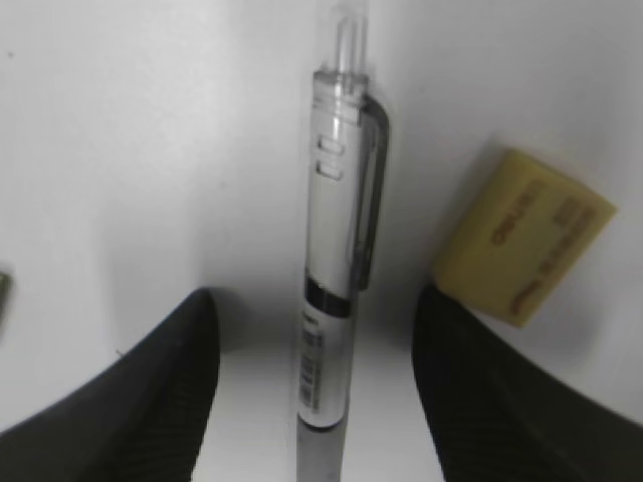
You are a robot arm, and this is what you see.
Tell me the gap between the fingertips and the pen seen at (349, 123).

2.2 in

